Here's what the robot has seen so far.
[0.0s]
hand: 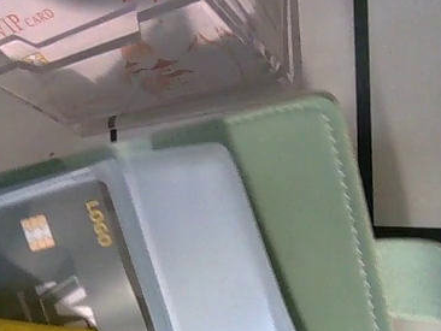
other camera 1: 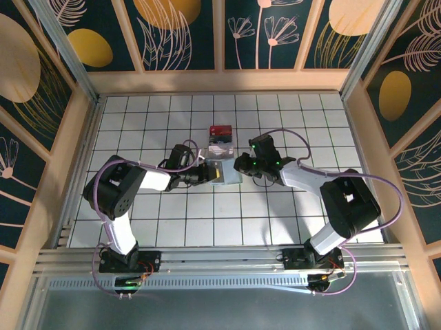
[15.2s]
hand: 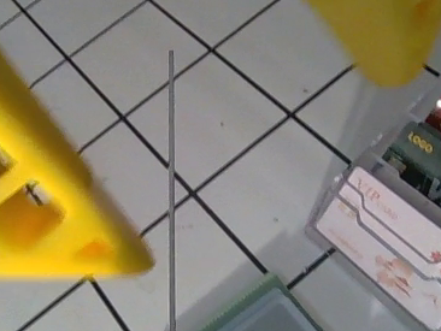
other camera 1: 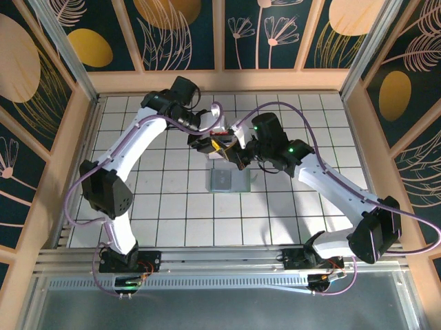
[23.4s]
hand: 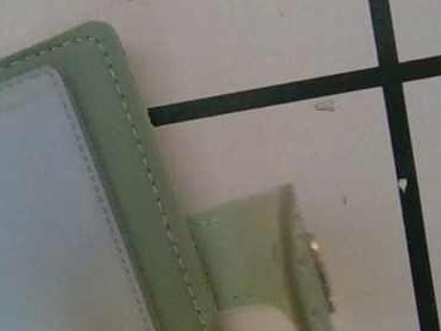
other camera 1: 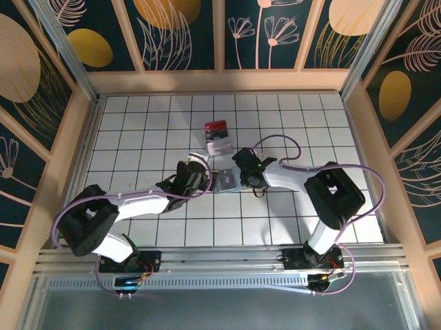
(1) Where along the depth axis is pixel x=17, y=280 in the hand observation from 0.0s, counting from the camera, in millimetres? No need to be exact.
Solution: 149mm.
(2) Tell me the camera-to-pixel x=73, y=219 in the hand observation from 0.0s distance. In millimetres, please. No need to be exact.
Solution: 147mm.
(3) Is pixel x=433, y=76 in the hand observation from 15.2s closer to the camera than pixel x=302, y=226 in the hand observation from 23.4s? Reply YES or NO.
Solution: NO.
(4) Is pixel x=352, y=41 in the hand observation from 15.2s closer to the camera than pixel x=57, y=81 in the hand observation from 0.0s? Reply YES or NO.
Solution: YES.
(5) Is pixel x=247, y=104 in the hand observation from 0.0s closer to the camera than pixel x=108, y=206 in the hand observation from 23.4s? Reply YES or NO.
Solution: NO.
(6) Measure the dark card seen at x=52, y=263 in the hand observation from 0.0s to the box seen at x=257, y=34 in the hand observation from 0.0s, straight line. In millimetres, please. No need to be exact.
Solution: 96mm.
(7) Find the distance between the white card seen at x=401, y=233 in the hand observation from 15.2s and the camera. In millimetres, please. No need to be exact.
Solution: 290mm.
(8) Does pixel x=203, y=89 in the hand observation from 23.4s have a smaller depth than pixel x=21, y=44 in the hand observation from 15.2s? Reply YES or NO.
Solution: YES.
